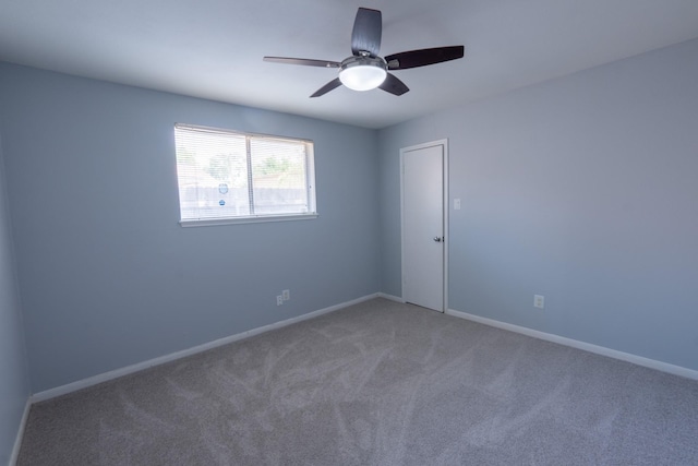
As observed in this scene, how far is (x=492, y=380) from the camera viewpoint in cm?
243

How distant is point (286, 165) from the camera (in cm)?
373

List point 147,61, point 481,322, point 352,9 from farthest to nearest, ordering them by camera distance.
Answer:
point 481,322, point 147,61, point 352,9

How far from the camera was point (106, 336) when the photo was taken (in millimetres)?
2600

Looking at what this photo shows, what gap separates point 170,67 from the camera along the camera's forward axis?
2.35 m

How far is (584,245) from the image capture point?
2799 millimetres

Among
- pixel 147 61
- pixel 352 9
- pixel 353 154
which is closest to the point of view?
pixel 352 9

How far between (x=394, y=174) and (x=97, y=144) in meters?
3.21

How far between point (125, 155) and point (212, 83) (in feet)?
3.05

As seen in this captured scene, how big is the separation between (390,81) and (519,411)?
2294 millimetres

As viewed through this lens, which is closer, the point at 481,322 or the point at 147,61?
the point at 147,61

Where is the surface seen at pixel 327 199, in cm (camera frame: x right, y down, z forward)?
(-27, -43, 405)

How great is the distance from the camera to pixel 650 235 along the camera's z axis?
8.11 ft

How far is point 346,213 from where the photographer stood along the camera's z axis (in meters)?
4.26

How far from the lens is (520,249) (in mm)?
3223

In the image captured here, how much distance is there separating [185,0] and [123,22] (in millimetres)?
461

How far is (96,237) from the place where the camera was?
100.0 inches

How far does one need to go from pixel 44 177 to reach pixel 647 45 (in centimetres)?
447

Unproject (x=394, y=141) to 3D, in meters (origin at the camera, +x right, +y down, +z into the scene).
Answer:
(0.62, -1.25, 4.34)

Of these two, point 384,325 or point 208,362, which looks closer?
point 208,362

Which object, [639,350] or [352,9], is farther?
[639,350]

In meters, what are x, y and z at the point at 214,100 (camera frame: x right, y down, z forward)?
(-1.31, -1.29, 3.11)

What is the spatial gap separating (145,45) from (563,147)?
3354mm
